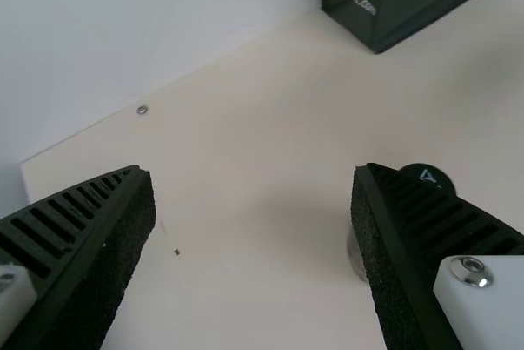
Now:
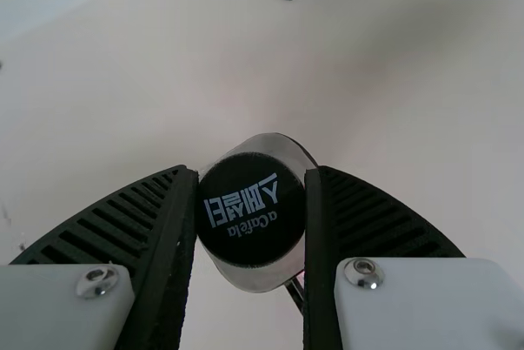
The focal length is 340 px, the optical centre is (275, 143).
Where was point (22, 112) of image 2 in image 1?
[165, 144]
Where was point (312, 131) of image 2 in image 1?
[414, 152]
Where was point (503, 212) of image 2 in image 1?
out of view
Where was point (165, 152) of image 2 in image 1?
[291, 172]
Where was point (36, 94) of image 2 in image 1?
[176, 129]
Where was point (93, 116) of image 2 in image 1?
[226, 145]
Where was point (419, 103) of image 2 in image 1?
[500, 127]
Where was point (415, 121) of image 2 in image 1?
[500, 141]
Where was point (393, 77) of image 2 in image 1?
[473, 108]
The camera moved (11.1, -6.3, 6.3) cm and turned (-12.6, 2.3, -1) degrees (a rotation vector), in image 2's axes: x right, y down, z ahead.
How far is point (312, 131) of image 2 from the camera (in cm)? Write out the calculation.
Same point in image 1: (414, 152)
Lens distortion: small
Without the rotation = (414, 152) rotated by (12.6, -2.3, 1) degrees = (401, 79)
Shift in x = 401 − 312 = 89 px
Pixels from centre = 401 − 275 = 126 px
Depth = (focal length × move right − pixels from centre × move ahead) ÷ shift = (340 × 11.1 − 126 × 6.3) ÷ 89 = (3774 − 793.8) ÷ 89 = 2980.2 ÷ 89 = 33.5 cm
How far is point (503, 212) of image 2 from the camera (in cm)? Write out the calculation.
Same point in image 1: out of view, so can't triangulate
Estimated depth ≈ 30.2 cm
